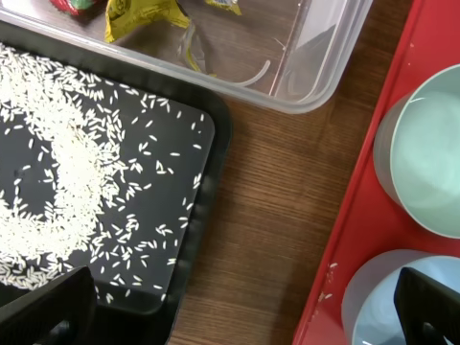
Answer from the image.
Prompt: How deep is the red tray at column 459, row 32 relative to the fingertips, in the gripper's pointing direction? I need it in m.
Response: 0.199 m

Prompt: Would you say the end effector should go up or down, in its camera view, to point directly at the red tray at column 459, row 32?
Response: up

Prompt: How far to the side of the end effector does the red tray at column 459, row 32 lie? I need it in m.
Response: right by 0.169 m

